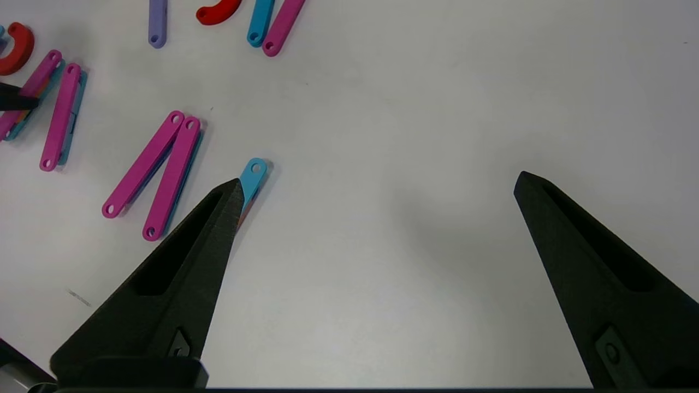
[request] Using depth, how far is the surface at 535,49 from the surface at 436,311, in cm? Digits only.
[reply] 24.4
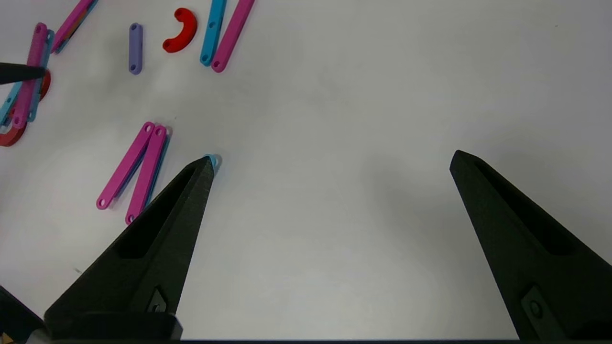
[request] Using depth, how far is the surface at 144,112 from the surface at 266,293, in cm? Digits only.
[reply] 29.9
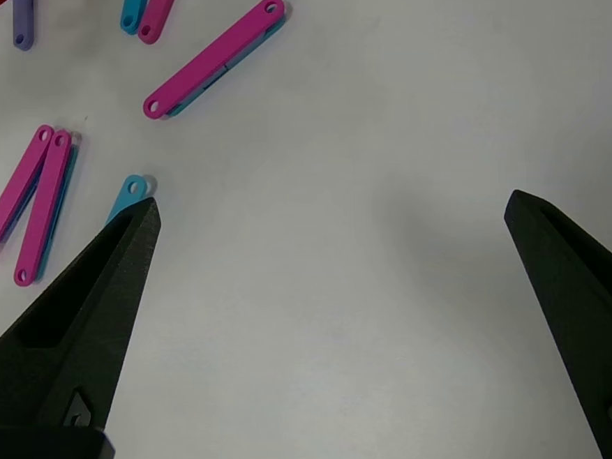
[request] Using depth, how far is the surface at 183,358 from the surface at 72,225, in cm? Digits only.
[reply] 14.8
